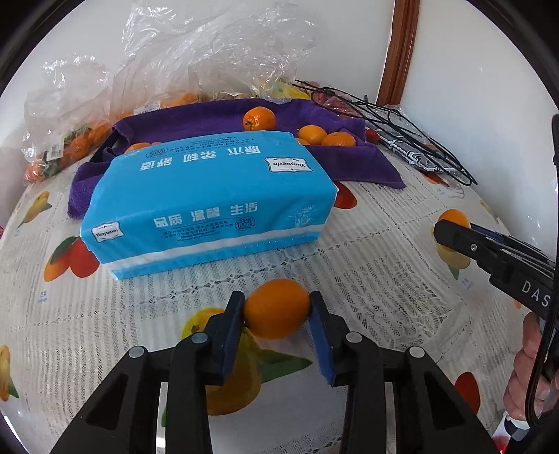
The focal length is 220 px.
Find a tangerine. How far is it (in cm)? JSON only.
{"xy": [276, 309], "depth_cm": 9.7}
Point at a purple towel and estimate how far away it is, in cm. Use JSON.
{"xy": [362, 163], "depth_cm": 21.4}
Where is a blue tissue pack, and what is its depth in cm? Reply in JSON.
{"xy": [185, 202], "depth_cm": 9.9}
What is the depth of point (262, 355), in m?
0.107
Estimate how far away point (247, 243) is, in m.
0.136
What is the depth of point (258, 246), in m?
0.142
